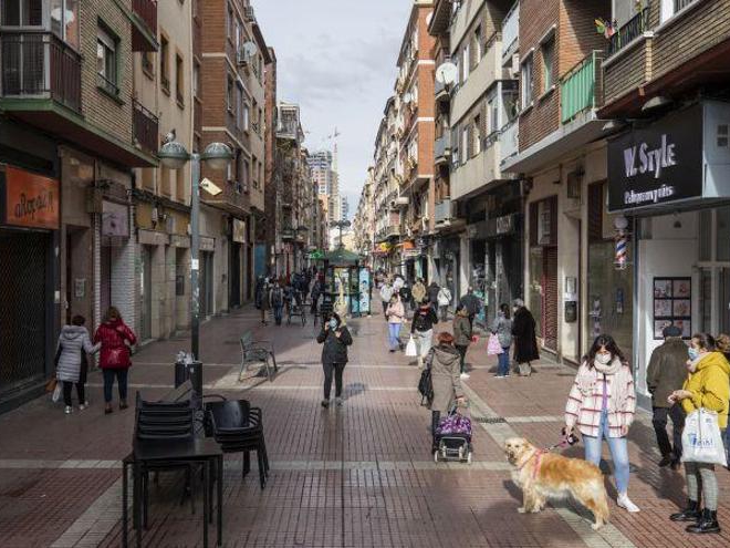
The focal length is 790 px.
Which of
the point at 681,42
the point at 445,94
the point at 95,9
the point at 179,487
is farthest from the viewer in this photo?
the point at 445,94

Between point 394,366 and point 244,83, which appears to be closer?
point 394,366

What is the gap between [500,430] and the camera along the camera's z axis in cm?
1108

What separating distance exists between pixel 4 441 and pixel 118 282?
954 cm

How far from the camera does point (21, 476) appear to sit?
8329 mm

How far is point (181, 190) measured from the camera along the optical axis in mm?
25850

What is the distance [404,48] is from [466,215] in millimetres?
22850

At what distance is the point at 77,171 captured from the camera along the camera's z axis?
50.8 feet

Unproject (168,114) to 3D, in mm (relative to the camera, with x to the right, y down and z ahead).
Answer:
(-5935, -4813, 23649)

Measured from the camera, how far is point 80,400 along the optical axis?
1231 cm

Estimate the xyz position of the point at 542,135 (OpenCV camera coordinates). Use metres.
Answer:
(3.83, -2.99, 17.21)

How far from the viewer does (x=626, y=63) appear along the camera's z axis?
11.9m

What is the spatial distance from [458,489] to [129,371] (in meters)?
10.2

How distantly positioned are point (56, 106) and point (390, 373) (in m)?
8.45

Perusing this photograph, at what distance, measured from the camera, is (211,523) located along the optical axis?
687 cm

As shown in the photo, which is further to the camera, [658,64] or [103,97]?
[103,97]

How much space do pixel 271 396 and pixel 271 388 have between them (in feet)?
3.22

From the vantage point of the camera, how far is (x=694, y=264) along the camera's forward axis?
12.4 metres

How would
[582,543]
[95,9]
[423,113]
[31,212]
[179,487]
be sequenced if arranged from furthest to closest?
[423,113]
[95,9]
[31,212]
[179,487]
[582,543]

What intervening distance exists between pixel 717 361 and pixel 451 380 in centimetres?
357

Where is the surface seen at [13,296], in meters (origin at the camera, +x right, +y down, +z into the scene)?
(-5.91, 0.37, 13.08)

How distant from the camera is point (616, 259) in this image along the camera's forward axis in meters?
13.9

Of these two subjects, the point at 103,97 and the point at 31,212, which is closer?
the point at 31,212
